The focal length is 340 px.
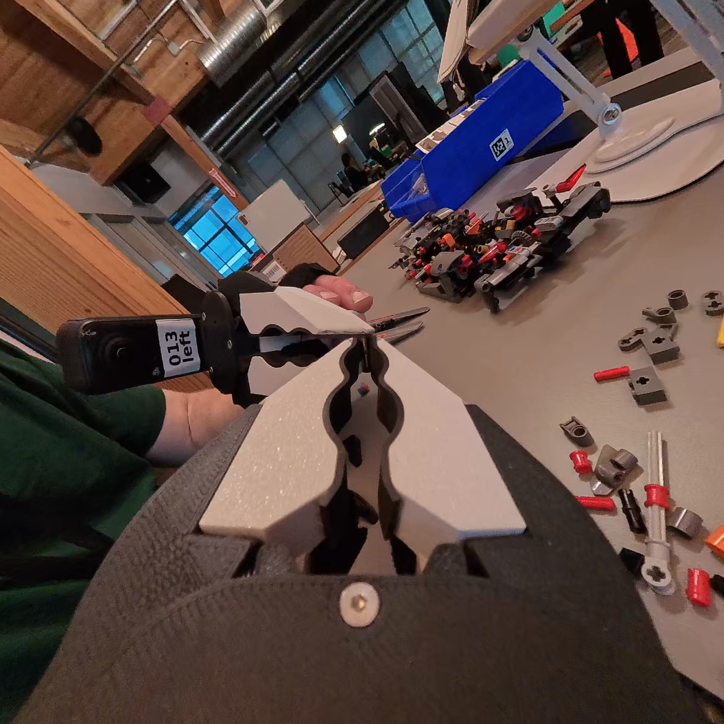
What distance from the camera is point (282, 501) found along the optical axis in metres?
0.068

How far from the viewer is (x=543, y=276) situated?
0.285m

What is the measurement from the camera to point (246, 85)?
4.922 meters

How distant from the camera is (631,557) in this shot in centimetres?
11.6

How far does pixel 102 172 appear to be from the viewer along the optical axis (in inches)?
176.44

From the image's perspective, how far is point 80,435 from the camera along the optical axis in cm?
32.8

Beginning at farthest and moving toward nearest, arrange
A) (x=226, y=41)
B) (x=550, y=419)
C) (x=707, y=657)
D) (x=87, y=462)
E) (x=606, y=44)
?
1. (x=226, y=41)
2. (x=606, y=44)
3. (x=87, y=462)
4. (x=550, y=419)
5. (x=707, y=657)

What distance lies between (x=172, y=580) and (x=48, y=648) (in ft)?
0.931

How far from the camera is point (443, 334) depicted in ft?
1.060

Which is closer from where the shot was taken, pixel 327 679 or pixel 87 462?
pixel 327 679

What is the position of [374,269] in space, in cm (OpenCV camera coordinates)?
(2.7, -18.4, 67.6)

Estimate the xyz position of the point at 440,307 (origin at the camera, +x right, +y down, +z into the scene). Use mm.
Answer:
(87, -59, 368)

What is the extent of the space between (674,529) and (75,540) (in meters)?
0.390

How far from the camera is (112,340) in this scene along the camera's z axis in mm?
200

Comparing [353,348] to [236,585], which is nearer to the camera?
[236,585]

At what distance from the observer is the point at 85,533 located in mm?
282

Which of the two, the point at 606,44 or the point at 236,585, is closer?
the point at 236,585

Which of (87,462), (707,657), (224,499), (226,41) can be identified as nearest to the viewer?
(224,499)

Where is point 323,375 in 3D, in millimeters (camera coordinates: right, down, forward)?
(-12, 4, 107)

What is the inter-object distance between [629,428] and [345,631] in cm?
16.5

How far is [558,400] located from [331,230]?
1918mm

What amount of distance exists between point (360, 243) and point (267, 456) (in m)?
0.832

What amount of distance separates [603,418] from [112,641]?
0.639ft
